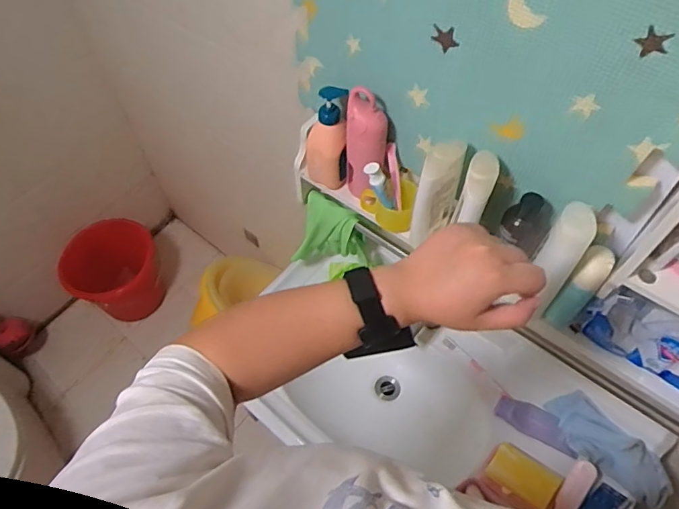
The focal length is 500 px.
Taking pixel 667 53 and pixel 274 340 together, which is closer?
pixel 274 340

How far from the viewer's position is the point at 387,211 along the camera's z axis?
863 millimetres

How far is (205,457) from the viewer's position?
0.30 meters

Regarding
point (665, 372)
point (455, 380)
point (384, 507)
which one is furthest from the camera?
point (455, 380)

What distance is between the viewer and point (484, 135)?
703 mm

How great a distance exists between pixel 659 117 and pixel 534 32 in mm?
156

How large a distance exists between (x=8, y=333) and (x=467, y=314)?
194.0 cm

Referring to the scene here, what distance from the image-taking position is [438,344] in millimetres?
1143

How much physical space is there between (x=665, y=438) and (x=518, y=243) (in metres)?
0.53

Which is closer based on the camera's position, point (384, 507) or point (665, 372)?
point (384, 507)

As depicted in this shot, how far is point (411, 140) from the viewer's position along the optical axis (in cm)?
81.0

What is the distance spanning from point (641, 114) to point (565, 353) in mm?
428

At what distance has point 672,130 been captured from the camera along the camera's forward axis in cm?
54.3

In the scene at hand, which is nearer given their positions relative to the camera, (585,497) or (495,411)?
(585,497)

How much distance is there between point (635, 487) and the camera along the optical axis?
93.1 cm

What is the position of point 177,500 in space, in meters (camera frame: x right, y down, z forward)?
(-0.085, 0.129, 0.256)

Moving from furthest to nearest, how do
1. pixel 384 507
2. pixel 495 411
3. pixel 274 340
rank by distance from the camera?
pixel 495 411
pixel 274 340
pixel 384 507

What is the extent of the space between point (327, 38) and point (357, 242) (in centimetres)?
42.7

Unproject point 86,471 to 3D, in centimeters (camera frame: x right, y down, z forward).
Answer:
(-14.5, 12.4, 27.4)

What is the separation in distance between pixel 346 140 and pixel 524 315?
1.631 feet

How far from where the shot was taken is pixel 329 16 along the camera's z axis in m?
0.74

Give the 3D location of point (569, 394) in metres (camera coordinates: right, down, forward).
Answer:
(0.449, 0.275, 1.012)

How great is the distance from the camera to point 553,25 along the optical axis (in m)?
0.54
